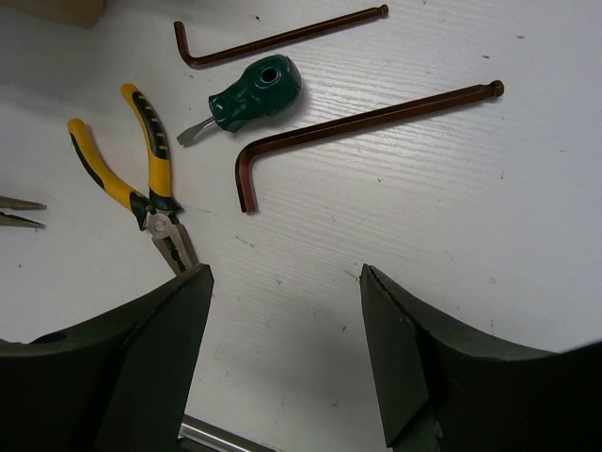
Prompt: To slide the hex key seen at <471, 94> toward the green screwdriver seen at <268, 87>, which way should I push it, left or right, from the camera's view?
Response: left

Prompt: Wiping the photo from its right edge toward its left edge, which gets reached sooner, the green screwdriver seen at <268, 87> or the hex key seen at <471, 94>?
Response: the hex key

